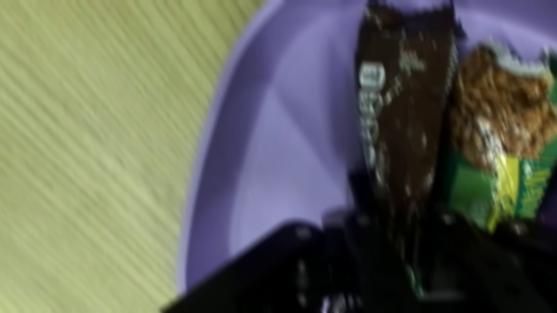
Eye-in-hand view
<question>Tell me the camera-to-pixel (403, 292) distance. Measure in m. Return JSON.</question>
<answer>{"value_m": 0.085}</answer>
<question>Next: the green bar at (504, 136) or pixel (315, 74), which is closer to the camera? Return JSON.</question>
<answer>{"value": "green bar at (504, 136)"}</answer>
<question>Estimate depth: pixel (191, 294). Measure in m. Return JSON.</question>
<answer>{"value_m": 0.096}</answer>
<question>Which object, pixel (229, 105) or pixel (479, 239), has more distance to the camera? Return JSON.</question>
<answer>{"value": "pixel (229, 105)"}</answer>
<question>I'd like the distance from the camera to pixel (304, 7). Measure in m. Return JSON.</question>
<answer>{"value_m": 0.150}</answer>
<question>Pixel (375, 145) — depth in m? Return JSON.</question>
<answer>{"value_m": 0.133}</answer>
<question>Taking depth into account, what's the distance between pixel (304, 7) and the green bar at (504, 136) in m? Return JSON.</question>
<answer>{"value_m": 0.081}</answer>
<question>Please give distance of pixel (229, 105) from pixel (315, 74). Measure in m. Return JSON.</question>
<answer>{"value_m": 0.035}</answer>
